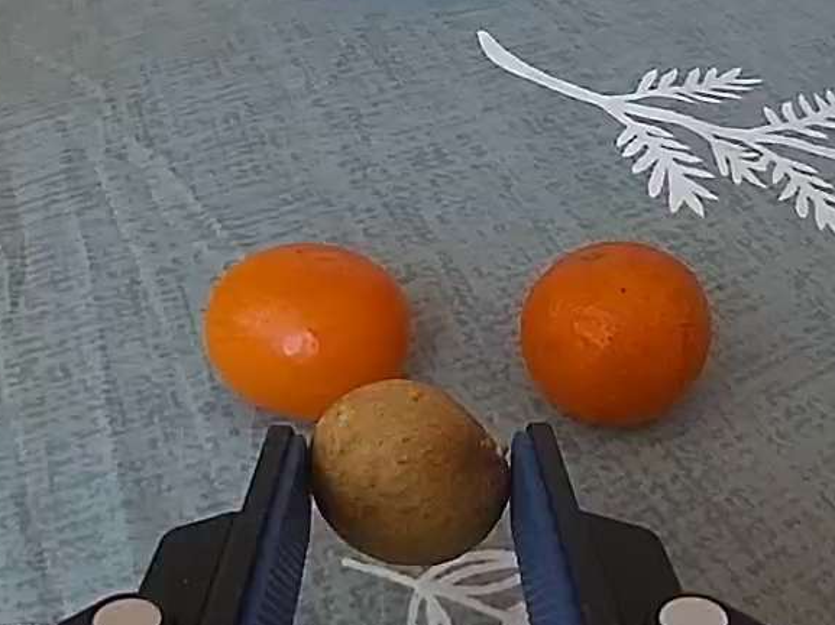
Pushing the orange at column 615, row 317 from its left side in the image, would it travel toward the middle or the edge of the photo?
Answer: the edge
If this photo were printed and then turned round through a full circle, which side would the orange at column 615, row 317 be on, left or right?
Answer: right
